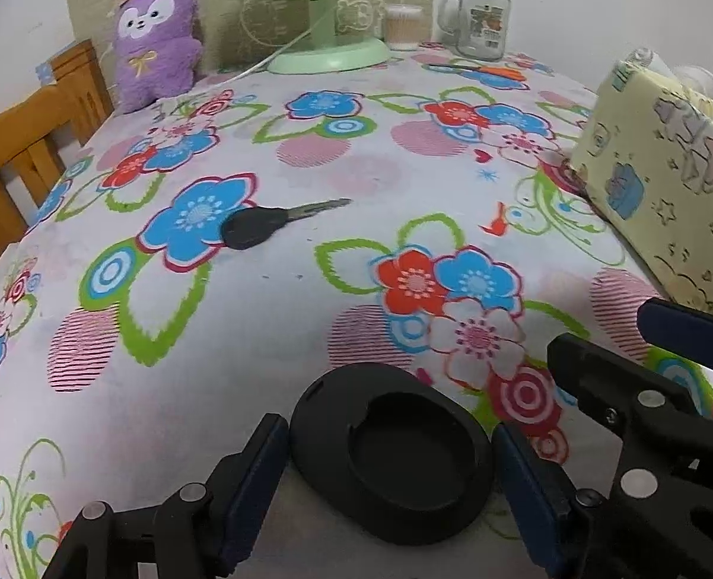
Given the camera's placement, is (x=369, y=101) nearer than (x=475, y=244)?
No

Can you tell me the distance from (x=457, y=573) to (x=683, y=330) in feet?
0.382

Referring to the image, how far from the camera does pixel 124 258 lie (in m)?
0.194

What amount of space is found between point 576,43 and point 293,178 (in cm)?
75.4

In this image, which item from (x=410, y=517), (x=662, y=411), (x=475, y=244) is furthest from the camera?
(x=475, y=244)

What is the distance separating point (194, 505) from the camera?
67mm

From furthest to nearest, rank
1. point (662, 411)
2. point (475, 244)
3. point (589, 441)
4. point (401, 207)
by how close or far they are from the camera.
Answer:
point (401, 207)
point (475, 244)
point (589, 441)
point (662, 411)

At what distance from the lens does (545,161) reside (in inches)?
9.33

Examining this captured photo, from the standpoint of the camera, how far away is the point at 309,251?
18.1 cm

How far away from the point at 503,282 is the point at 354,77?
330 millimetres

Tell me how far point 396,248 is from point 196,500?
0.464 ft

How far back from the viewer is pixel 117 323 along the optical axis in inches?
6.32

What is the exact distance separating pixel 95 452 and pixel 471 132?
0.319 meters

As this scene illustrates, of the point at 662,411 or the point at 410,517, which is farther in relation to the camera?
the point at 410,517

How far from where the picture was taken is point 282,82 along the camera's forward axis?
380 mm

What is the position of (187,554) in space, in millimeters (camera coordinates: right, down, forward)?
(-35, 50, 52)

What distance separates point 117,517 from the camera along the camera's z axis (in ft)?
0.206

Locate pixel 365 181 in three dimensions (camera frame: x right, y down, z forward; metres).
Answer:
(0.005, -0.067, 0.220)

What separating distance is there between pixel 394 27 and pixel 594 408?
0.572m

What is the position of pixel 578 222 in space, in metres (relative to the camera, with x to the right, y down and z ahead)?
(0.132, -0.044, 0.189)

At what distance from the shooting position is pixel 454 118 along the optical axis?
0.929 feet

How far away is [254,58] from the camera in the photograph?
49.4 cm
